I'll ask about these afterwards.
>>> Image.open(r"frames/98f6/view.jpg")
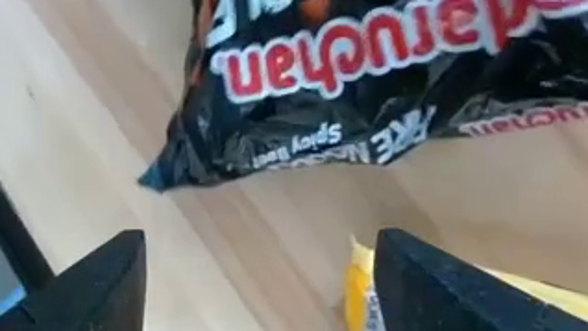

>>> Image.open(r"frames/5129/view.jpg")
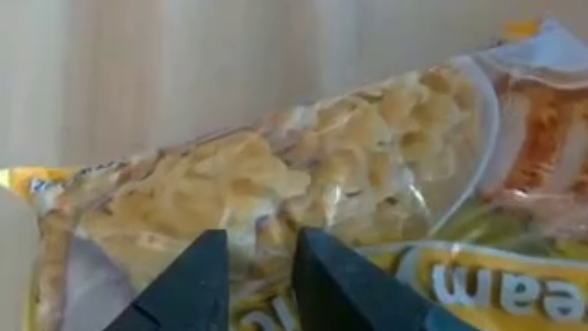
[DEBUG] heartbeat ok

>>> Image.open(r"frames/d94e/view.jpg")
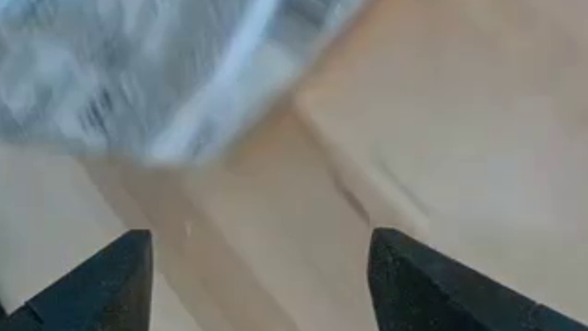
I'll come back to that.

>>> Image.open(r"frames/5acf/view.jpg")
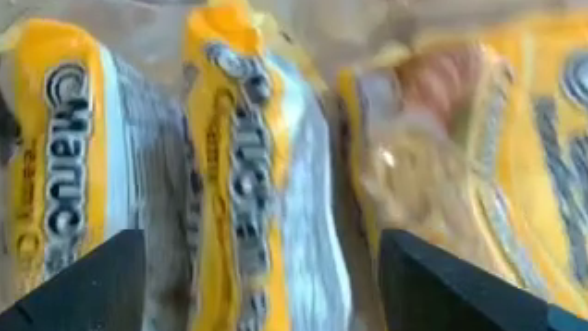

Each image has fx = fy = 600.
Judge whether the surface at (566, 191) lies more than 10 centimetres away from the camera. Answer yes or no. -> yes
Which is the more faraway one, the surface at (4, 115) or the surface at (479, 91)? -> The more distant is the surface at (479, 91).
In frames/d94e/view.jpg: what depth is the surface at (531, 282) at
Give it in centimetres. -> Looks like 14.9 centimetres.
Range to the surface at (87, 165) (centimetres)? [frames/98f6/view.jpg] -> Its depth is about 23.5 centimetres.
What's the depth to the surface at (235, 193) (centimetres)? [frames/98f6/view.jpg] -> It's 20.9 centimetres away.
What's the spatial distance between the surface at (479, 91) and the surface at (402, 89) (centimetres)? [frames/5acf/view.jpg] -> About 2.7 centimetres.
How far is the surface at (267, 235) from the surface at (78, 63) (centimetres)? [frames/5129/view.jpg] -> I get 8.5 centimetres.
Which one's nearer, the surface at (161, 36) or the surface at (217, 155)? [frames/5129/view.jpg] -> That would be the surface at (217, 155).
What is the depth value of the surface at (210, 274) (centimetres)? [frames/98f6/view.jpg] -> Approximately 21.6 centimetres.
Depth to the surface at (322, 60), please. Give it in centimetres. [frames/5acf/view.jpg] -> Its depth is about 26.4 centimetres.
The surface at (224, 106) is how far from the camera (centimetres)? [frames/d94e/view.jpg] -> It's about 16.3 centimetres away.
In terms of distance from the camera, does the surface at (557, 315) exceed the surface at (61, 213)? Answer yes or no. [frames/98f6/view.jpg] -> no
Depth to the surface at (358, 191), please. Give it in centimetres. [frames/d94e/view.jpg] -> Around 16.7 centimetres.
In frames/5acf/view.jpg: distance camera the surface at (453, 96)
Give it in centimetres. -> The depth is 22.8 centimetres.
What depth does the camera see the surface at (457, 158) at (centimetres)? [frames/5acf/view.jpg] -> 22.4 centimetres from the camera.
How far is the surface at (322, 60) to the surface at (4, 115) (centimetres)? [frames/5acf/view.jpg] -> Roughly 14.8 centimetres in a straight line.
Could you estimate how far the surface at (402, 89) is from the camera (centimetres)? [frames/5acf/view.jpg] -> Roughly 23.0 centimetres from the viewpoint.
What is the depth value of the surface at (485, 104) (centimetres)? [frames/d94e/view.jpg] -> It's roughly 15.5 centimetres from the lens.
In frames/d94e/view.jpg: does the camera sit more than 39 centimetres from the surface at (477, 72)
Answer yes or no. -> no
